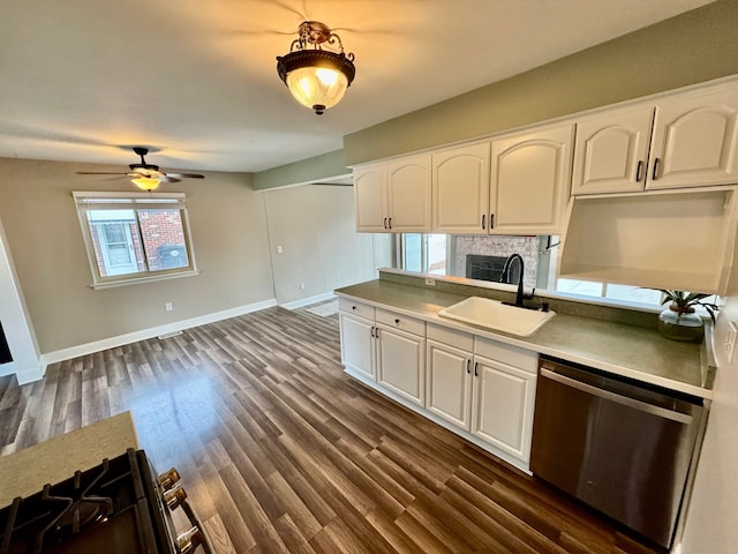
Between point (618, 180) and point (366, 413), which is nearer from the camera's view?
point (618, 180)

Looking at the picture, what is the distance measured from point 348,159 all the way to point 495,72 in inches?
61.7

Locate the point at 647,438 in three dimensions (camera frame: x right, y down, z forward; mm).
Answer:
(1308, 756, 1414)

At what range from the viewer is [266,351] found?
392 cm

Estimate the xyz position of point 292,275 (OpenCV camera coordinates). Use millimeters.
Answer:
(-1469, -33, 5766)

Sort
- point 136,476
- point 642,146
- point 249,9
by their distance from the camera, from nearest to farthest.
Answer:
1. point 136,476
2. point 249,9
3. point 642,146

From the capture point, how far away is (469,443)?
2.24m

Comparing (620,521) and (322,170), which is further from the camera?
(322,170)

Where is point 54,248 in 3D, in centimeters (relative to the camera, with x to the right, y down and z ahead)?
(-384, -35, 368)

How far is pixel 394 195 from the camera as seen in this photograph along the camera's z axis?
2.77 meters

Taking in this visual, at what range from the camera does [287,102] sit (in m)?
2.18

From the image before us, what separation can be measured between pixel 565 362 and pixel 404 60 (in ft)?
6.25

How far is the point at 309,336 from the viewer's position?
4.37 meters

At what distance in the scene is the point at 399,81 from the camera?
1.96 meters

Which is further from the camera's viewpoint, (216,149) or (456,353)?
(216,149)

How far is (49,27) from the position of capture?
1269 mm

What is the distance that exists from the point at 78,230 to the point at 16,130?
5.51ft

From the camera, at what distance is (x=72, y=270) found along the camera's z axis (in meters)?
3.81

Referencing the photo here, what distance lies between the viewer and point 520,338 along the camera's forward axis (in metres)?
1.78

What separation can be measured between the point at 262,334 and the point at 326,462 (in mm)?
2733

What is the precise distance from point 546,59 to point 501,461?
2567 mm

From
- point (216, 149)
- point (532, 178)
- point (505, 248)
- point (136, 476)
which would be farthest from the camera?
point (505, 248)

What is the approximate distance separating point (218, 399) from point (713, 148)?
3822 millimetres
